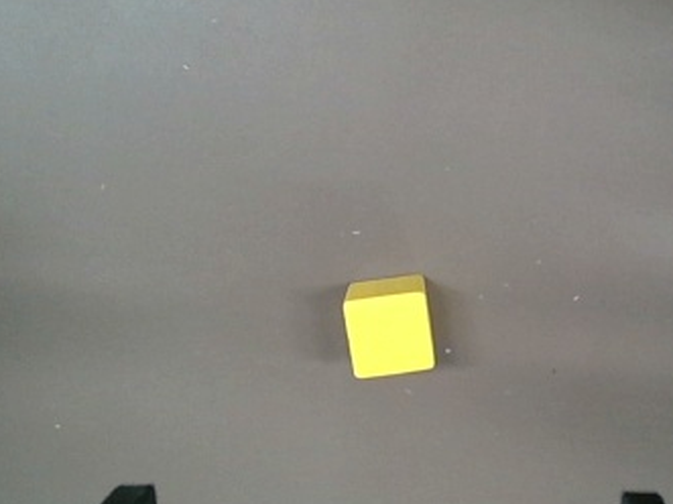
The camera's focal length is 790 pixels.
Please work out how wide the yellow block @ (387, 311) is. In mm, please. Reply in plain English.
=> 49 millimetres or so.
what depth is the yellow block @ (387, 311) at
In mm, please. Reply in plain English.
=> Its depth is about 472 millimetres.
